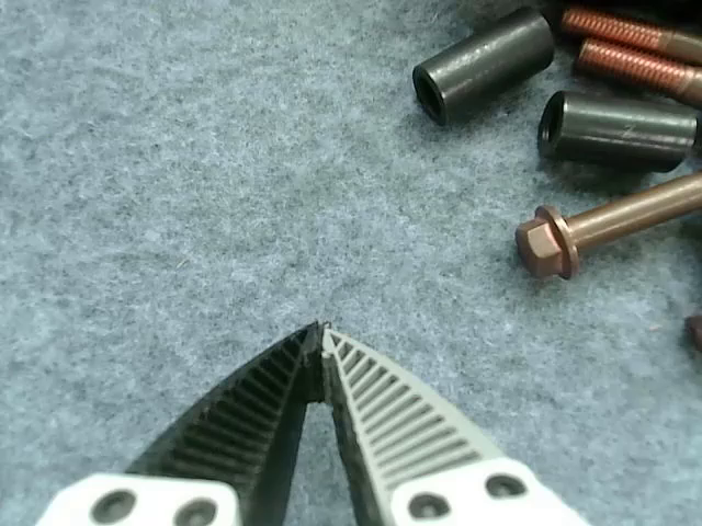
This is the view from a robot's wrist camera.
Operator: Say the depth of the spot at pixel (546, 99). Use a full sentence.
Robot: The scene depth at the spot at pixel (546, 99) is 14.4 cm.
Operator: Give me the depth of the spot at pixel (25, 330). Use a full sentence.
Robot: The camera sees the spot at pixel (25, 330) at a depth of 13.9 cm.
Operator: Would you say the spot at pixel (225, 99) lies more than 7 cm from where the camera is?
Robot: yes
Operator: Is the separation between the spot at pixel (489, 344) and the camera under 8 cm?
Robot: no
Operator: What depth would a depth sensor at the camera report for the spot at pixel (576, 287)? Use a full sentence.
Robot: The z-distance from the camera to the spot at pixel (576, 287) is 13.8 cm.
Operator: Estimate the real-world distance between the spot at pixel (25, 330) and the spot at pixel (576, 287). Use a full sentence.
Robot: A straight line from the spot at pixel (25, 330) to the spot at pixel (576, 287) would be 15.4 cm long.
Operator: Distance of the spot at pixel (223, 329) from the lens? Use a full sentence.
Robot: Measured from the camera, the spot at pixel (223, 329) is 13.8 cm away.
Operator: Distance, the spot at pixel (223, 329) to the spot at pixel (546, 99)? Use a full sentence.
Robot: Measured in 3D, the distance from the spot at pixel (223, 329) to the spot at pixel (546, 99) is 11.3 cm.
